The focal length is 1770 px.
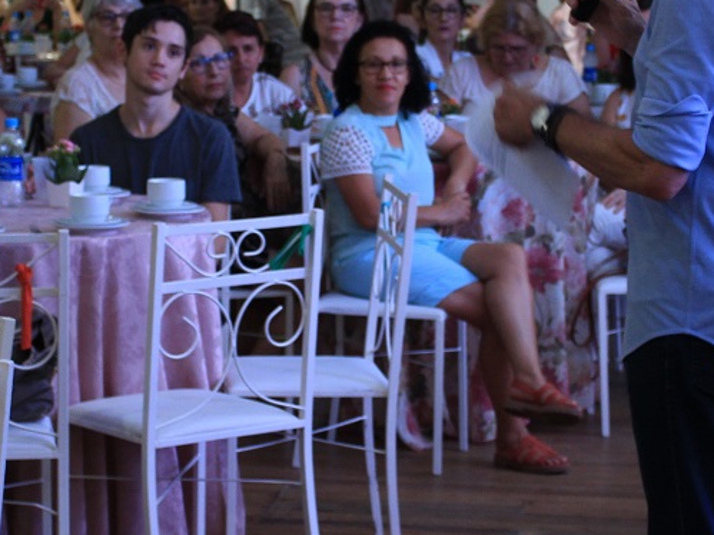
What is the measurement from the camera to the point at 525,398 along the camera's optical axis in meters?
4.62

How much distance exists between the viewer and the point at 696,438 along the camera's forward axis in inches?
88.6

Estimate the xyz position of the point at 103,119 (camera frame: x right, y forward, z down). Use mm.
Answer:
(-660, 4591, -386)

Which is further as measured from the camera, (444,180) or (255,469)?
(444,180)

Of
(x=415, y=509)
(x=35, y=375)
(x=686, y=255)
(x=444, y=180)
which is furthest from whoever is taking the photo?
(x=444, y=180)

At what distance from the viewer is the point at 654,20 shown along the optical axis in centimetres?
221

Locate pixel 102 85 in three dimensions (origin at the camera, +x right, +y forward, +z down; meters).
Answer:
(-0.83, 5.71, -0.59)

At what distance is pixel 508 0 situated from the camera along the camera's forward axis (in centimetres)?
563

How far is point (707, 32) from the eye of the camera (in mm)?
2154

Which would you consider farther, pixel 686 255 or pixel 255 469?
pixel 255 469

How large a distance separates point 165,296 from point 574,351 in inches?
87.2

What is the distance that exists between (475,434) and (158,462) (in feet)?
5.17

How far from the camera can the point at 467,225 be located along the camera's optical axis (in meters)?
5.31

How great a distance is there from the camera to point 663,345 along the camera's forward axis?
7.35ft

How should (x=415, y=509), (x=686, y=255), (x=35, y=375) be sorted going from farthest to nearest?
1. (x=415, y=509)
2. (x=35, y=375)
3. (x=686, y=255)

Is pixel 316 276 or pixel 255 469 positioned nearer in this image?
pixel 316 276

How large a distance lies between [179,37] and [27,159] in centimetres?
51

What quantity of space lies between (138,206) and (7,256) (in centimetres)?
55

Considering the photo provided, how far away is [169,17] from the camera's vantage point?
445cm

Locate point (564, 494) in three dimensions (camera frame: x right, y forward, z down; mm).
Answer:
(538, 4602, 588)

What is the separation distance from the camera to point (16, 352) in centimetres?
345

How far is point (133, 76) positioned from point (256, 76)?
2093 mm

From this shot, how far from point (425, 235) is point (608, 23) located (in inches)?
102
